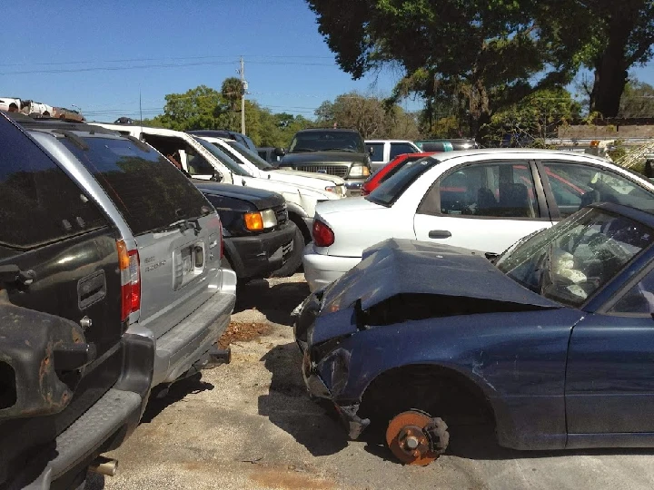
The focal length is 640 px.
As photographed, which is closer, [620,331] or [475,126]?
[620,331]

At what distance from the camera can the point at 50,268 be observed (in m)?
2.31

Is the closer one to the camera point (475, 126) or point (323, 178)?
point (323, 178)

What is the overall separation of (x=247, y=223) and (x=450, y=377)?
318 cm

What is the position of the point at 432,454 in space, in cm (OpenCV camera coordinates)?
(59, 116, 353)

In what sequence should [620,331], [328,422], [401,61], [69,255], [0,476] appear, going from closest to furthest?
1. [0,476]
2. [69,255]
3. [620,331]
4. [328,422]
5. [401,61]

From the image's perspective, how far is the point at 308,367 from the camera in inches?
144

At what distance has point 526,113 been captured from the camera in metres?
29.8

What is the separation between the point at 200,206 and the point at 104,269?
1854 mm

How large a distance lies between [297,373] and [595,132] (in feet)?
88.0

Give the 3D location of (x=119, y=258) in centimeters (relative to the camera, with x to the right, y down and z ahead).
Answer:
(-95, 6, 292)

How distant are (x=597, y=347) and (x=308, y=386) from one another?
1556 mm

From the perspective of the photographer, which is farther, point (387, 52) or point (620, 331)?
point (387, 52)

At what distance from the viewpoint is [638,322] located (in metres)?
3.29

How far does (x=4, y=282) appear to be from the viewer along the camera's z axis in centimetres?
207

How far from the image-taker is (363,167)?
1287 cm

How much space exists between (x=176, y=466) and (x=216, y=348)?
85 centimetres

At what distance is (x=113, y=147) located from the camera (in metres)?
4.12

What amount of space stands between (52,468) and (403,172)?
4.45 m

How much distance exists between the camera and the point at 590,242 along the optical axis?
390 cm

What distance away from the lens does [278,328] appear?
6.14 metres

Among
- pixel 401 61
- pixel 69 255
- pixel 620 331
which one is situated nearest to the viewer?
pixel 69 255

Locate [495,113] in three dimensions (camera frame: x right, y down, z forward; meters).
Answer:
(8.67, -6.75, 32.69)
